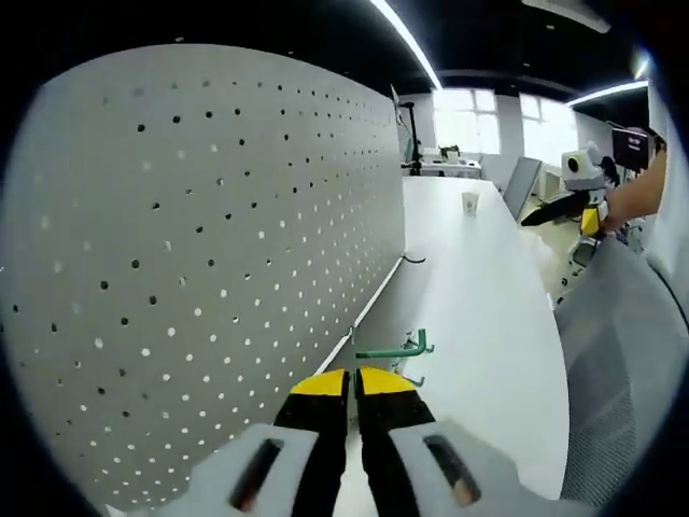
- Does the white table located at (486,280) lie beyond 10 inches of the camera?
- Yes.
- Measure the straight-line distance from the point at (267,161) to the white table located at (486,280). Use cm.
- 45.2 centimetres.
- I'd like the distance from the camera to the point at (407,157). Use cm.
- 197.2 centimetres.
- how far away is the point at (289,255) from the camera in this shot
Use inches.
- 8.3 inches.
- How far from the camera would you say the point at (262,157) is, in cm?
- 16.4 centimetres.
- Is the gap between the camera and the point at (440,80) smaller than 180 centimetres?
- No.
